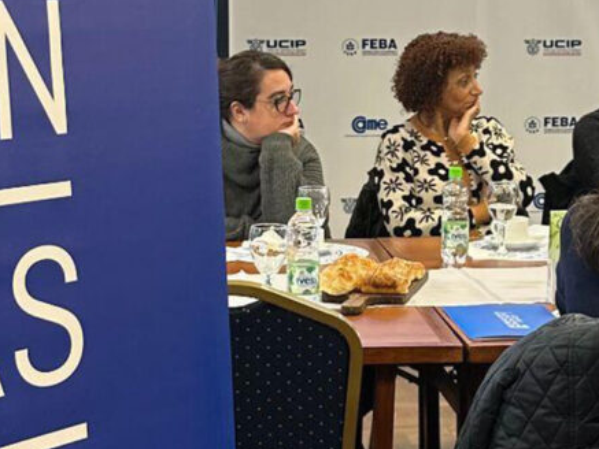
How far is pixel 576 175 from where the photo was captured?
4168 mm

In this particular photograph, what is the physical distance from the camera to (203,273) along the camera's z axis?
1.20 m

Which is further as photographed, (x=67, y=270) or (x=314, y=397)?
(x=314, y=397)

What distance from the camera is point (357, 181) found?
6.02 metres

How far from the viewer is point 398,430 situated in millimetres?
4600

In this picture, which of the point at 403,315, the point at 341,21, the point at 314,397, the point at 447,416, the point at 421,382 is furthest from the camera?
the point at 341,21

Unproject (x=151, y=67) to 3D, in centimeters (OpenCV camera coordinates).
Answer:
(-11, -12, 114)

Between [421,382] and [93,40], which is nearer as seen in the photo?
[93,40]

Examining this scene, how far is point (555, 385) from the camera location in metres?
1.76

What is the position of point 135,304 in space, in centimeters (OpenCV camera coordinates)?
(-12, 6, 113)

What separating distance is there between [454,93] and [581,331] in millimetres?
2442

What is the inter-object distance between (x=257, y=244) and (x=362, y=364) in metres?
0.84

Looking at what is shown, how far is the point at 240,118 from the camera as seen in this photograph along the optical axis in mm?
3962

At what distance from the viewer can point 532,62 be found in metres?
5.99

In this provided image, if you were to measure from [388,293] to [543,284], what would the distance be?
0.38m

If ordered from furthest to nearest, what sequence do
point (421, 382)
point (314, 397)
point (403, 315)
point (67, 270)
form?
1. point (421, 382)
2. point (403, 315)
3. point (314, 397)
4. point (67, 270)

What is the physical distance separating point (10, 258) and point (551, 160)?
203 inches

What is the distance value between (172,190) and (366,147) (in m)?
4.86

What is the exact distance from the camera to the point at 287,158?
380 centimetres

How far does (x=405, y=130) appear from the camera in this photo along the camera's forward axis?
4170 millimetres

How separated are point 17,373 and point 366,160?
499 cm

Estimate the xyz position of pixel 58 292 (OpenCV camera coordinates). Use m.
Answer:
(-0.17, 0.05, 1.07)

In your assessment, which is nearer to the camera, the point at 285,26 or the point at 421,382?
the point at 421,382
